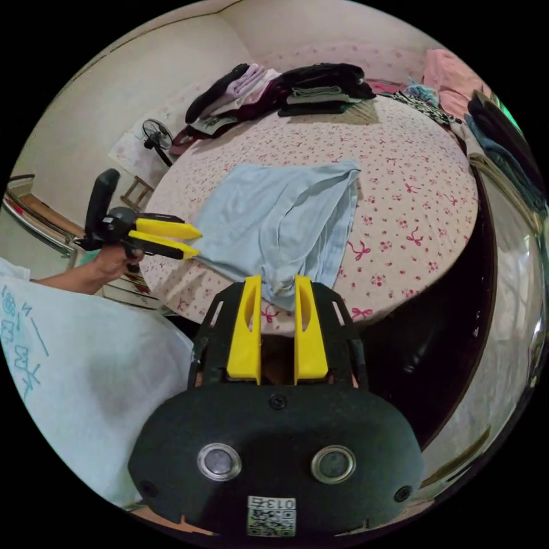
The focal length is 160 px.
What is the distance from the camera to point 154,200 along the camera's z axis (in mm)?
518

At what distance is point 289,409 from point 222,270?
0.733ft

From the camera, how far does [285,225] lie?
0.217m

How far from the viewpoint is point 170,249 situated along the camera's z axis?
0.596 feet

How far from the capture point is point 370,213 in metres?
0.192

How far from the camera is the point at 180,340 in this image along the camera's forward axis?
0.823ft

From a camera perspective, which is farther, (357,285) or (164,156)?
(164,156)

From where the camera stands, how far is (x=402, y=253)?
0.162 metres

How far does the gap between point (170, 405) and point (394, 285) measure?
215 mm

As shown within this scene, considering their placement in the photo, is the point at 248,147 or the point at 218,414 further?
the point at 248,147

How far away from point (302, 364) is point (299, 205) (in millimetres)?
221

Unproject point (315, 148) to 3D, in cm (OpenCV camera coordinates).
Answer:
(8.7, -28.4, 27.6)

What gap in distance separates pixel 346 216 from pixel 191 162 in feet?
2.196

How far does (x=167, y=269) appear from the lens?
0.307 m

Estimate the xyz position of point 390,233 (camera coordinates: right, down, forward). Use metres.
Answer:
(0.152, -0.060, 0.174)

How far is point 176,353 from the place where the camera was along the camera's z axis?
224mm

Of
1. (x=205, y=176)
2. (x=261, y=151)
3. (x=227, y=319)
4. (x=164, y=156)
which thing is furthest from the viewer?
(x=164, y=156)

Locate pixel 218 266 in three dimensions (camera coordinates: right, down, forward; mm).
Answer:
(-92, -21, 246)

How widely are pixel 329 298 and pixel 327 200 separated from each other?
0.175 meters

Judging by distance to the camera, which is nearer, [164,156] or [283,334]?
[283,334]

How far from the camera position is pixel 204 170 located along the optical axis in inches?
16.36

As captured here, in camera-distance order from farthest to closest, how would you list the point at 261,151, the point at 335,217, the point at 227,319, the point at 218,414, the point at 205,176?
the point at 205,176, the point at 261,151, the point at 335,217, the point at 227,319, the point at 218,414
